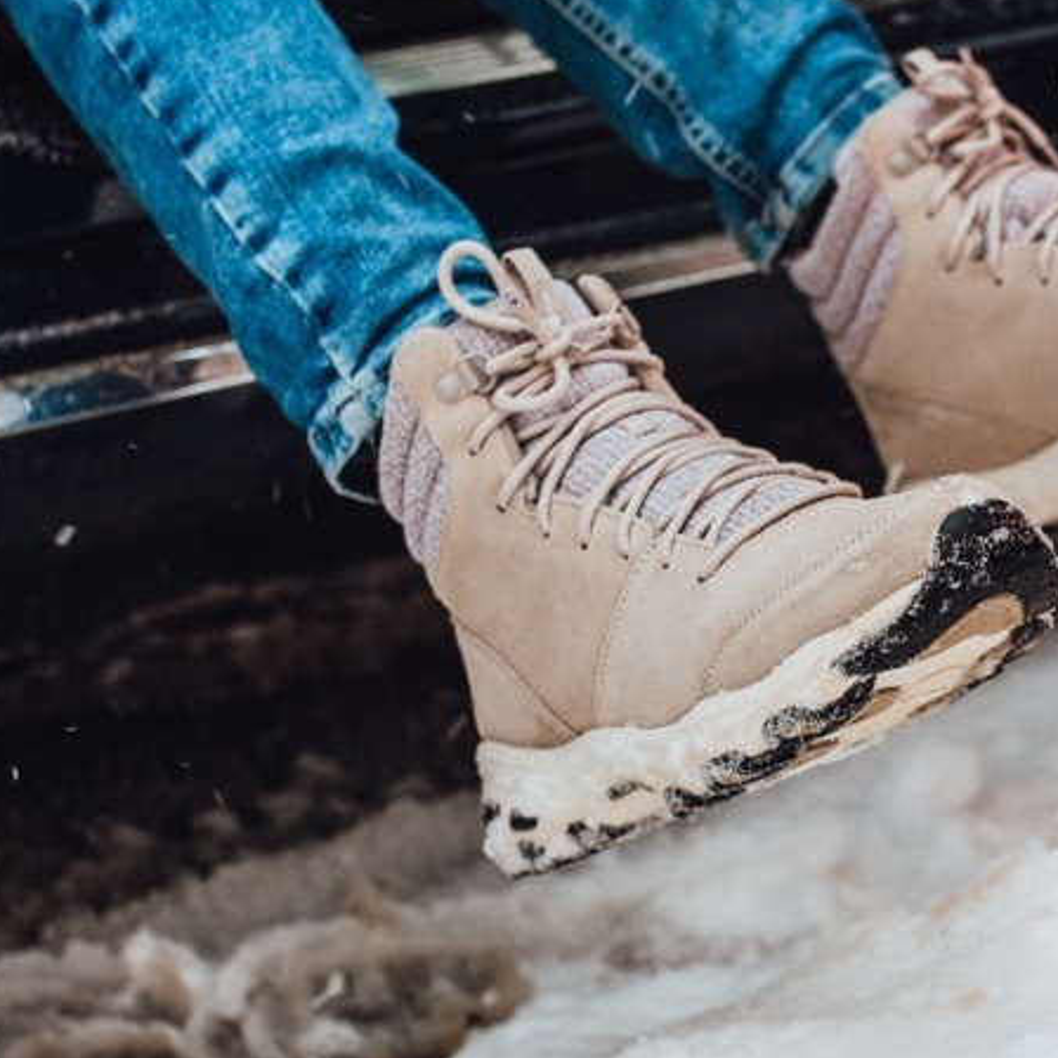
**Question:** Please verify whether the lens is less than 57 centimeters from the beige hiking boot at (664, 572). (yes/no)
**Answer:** No.

